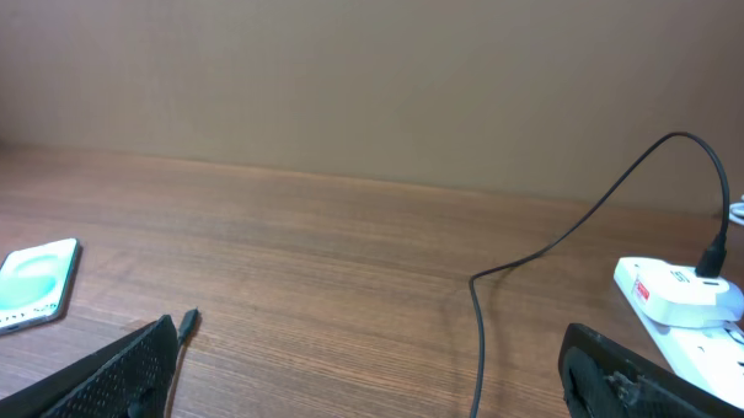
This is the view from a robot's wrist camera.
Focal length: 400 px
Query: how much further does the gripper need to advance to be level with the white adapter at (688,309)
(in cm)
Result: 17.2 centimetres
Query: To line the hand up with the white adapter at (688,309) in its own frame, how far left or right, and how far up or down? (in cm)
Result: 24.6 centimetres right; 13.6 centimetres down
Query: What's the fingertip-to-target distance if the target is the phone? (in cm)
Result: 43.4 centimetres
